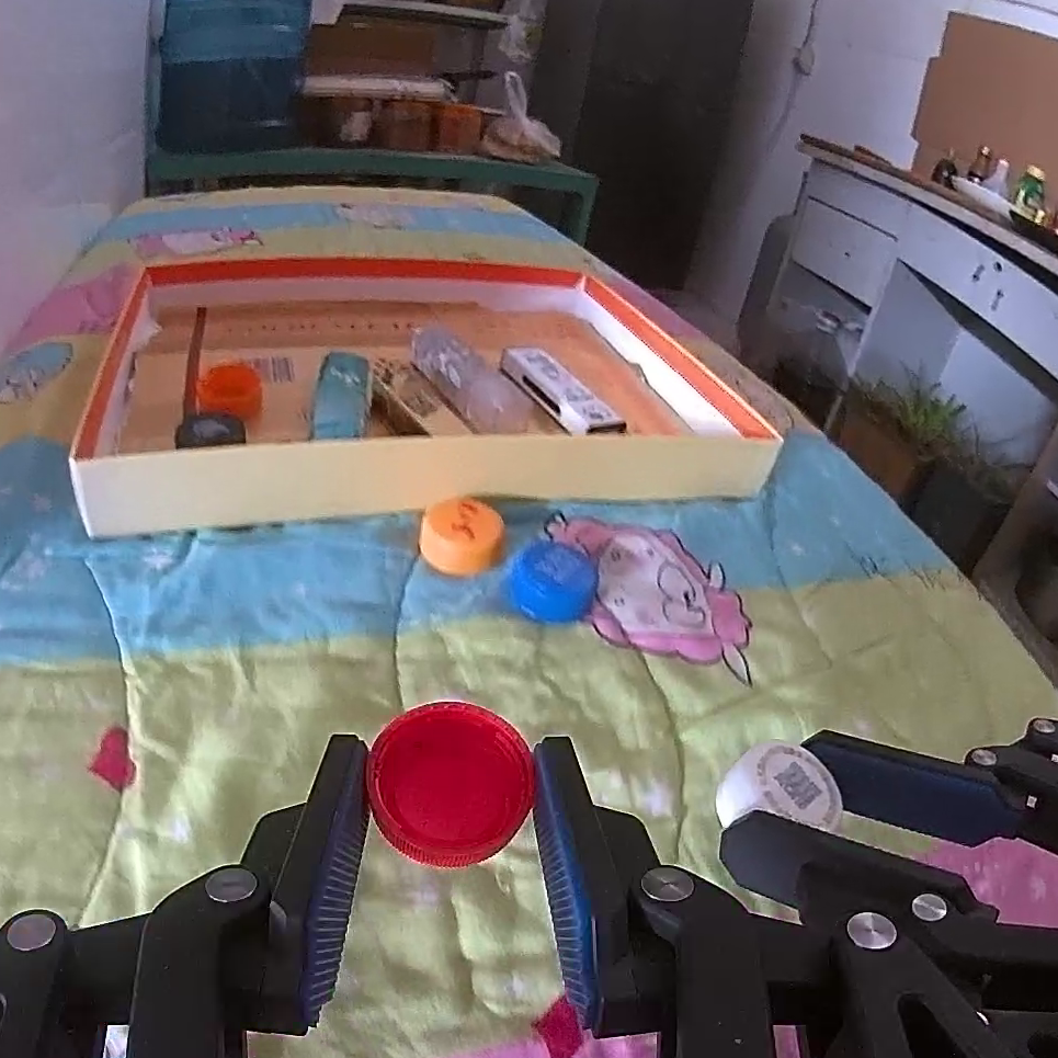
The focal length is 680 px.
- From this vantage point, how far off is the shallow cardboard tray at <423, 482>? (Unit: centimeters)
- Estimated at 24.8cm.
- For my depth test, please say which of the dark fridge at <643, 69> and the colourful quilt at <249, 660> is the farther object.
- The dark fridge is further.
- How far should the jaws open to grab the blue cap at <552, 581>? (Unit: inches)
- My estimate is 1.2in.
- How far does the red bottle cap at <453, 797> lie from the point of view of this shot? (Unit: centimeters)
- The camera is 11.5cm from the red bottle cap at <453, 797>.
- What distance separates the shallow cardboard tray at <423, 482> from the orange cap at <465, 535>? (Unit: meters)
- That's roughly 0.029m.
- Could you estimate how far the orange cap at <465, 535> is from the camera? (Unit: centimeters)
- It's about 23.4cm away.
